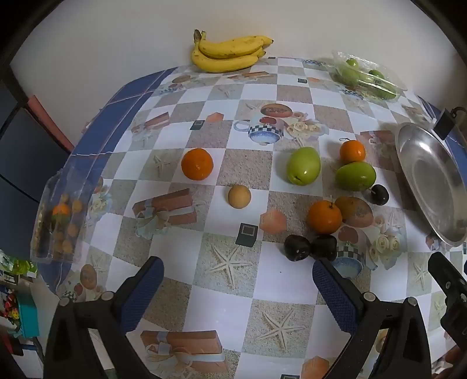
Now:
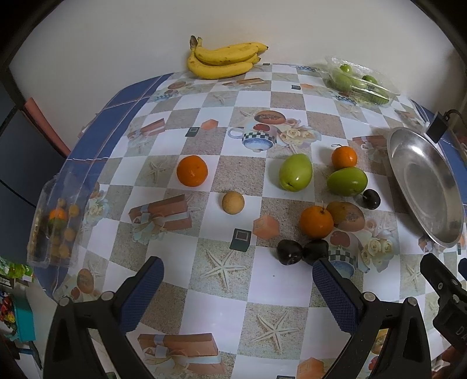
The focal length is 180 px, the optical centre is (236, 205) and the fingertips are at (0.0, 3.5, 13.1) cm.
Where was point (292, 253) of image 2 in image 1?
[299, 249]
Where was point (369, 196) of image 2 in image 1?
[378, 192]
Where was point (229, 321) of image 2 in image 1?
[234, 318]
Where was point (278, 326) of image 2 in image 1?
[284, 324]
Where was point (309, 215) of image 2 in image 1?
[317, 210]
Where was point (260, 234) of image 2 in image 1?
[267, 229]
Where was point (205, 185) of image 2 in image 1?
[211, 179]
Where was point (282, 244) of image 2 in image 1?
[290, 239]
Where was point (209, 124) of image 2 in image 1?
[215, 117]
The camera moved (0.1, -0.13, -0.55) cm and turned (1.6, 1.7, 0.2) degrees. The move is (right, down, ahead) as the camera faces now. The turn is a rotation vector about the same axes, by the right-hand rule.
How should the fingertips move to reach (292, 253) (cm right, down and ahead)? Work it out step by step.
Match in image 1: (299, 249)
Lens distortion: small
Corrected for the turn = (299, 249) rotated by (-1.6, -1.7, -0.2) degrees = (294, 254)
Disparity in x = 294 - 292 = 2 px, too small to triangulate
Depth ≈ 16.3 cm
Right of the camera ≈ 5.3 cm
Down from the camera ≈ 4.6 cm
From the fingertips = (right, down, depth) - fingertips = (5.3, 4.6, 16.3) - (0.0, 3.5, 13.1) = (5.3, 1.1, 3.2) cm
Between the fingers? no
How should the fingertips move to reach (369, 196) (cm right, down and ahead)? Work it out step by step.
Match in image 1: (378, 192)
Lens distortion: too large to triangulate
Depth ≈ 17.8 cm
Right of the camera ≈ 16.5 cm
Down from the camera ≈ -1.1 cm
From the fingertips = (right, down, depth) - fingertips = (16.5, -1.1, 17.8) - (0.0, 3.5, 13.1) = (16.5, -4.6, 4.7) cm
Between the fingers? no
